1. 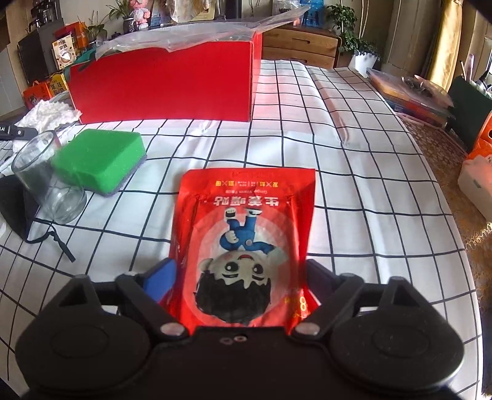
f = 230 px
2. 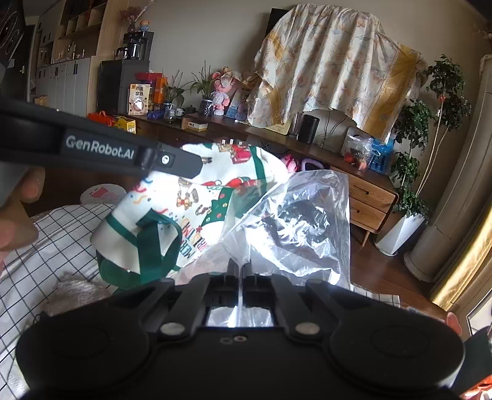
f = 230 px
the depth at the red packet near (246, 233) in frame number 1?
5.7 in
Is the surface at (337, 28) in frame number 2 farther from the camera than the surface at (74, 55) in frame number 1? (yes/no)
No
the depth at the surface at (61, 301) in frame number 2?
11.2 in
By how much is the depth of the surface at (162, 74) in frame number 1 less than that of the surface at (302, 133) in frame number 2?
55.6 in
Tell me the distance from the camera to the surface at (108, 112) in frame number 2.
80.0 in
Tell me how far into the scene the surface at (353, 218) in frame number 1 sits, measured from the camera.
7.5 in
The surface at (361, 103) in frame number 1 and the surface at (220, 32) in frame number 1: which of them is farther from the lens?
The surface at (361, 103) in frame number 1
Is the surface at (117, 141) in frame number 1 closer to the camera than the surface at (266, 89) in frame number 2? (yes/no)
Yes
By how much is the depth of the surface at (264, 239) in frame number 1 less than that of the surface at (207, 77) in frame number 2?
65.7 in
